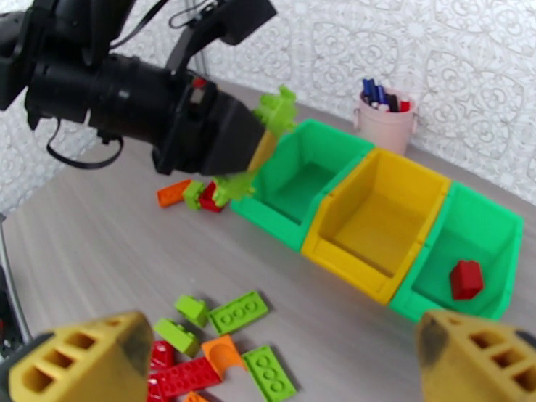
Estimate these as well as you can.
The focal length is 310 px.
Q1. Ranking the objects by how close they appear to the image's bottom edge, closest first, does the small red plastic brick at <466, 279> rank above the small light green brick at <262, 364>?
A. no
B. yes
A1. A

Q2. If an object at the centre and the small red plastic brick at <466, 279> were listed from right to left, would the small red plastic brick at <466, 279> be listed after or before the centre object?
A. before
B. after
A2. A

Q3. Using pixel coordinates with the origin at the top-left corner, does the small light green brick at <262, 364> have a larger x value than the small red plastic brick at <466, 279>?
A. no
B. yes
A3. A

